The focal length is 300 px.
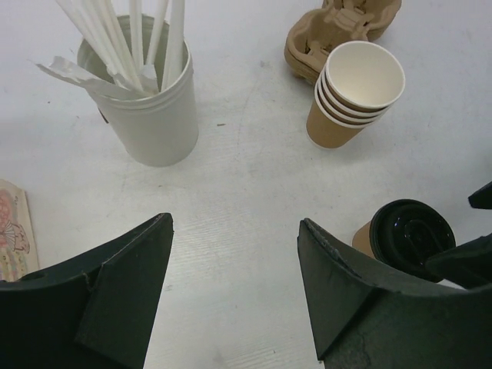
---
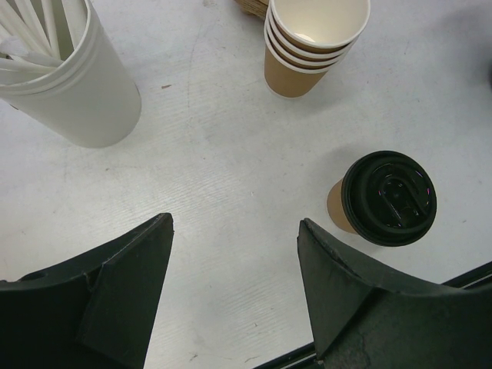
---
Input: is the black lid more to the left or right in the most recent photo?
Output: Right
